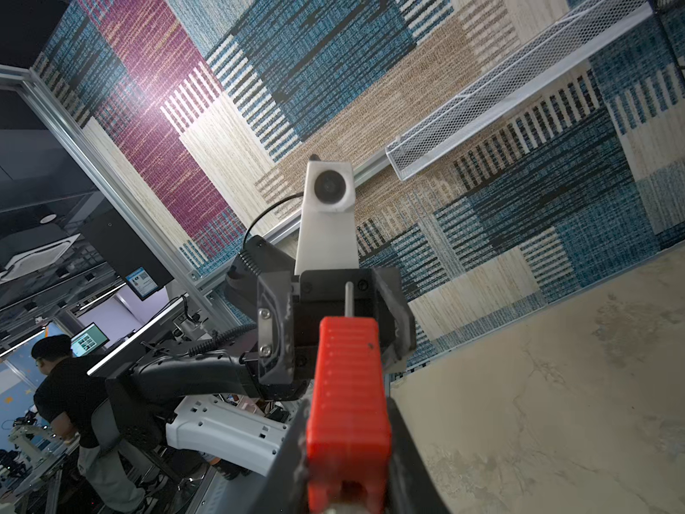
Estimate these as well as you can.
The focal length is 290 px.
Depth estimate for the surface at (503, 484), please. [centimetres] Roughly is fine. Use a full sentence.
The distance from the camera to the surface at (503, 484) is 37 centimeters.
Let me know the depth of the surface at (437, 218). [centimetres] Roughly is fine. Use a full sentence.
The surface at (437, 218) lies at roughly 58 centimeters from the camera.
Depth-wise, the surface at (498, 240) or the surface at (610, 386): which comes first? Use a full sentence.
Between the surface at (498, 240) and the surface at (610, 386), the one more in the foreground is the surface at (610, 386).
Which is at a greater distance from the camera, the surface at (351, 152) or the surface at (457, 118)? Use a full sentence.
From the camera's viewpoint, the farther of the surface at (351, 152) and the surface at (457, 118) is the surface at (351, 152).
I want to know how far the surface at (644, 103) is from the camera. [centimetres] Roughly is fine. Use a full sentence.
Relative to the camera, the surface at (644, 103) sits at a depth of 46 centimeters.
